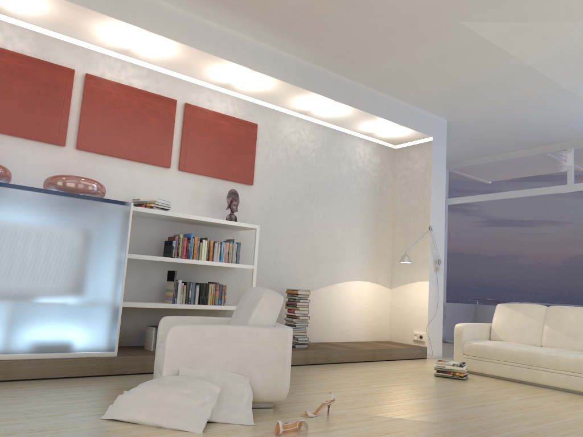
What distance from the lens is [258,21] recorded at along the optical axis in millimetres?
5250

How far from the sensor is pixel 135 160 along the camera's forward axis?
17.7 feet

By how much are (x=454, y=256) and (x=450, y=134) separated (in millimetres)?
5665

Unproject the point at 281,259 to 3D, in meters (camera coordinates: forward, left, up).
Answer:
(6.55, 0.13, -0.54)

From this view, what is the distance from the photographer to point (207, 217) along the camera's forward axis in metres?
5.41

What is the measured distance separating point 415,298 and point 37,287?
5114 mm

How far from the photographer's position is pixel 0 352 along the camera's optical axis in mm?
3954

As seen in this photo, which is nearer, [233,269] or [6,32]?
[6,32]

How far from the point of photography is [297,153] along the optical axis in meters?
6.84

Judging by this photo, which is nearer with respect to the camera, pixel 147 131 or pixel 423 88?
pixel 147 131

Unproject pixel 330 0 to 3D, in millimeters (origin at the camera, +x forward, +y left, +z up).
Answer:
(4784, -370, 2063)

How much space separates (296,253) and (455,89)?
3.01 meters

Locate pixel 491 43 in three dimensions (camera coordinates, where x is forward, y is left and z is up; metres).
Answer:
(5.39, -2.14, 1.87)

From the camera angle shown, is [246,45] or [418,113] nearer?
[246,45]

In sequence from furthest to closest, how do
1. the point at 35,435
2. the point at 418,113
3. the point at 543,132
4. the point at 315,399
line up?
the point at 543,132 > the point at 418,113 > the point at 315,399 > the point at 35,435

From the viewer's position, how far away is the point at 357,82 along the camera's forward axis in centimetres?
660

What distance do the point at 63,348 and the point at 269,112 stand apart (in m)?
3.79

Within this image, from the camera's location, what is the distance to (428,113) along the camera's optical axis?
24.7ft

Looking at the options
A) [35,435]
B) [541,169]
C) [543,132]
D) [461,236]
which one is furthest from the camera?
[461,236]

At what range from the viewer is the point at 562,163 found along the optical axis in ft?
30.8

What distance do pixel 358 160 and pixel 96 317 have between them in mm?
4507

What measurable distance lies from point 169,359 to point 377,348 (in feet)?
12.5

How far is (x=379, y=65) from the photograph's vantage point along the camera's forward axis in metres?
6.08
